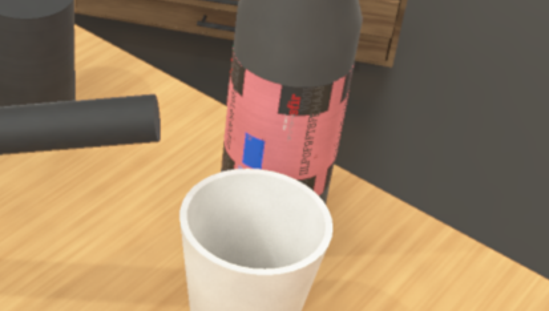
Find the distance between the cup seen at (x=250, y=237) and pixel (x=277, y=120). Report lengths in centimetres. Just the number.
6.1
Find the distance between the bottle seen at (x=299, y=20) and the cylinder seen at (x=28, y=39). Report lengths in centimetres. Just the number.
17.7
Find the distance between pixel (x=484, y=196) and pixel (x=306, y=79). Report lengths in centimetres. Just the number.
131.2
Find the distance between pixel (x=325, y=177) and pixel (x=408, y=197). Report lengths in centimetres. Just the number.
120.2
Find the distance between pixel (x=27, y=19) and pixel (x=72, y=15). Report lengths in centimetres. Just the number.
3.3
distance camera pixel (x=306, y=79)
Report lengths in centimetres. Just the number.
46.8
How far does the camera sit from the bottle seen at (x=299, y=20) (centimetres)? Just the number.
45.2
